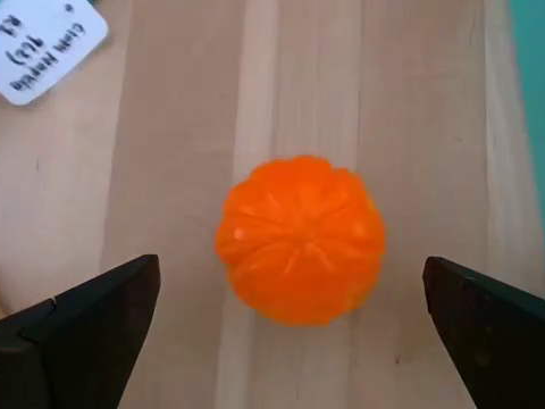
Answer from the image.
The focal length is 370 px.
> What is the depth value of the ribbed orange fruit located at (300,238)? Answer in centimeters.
Its depth is about 9.6 cm.
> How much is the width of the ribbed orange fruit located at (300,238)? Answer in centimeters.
4.6 cm
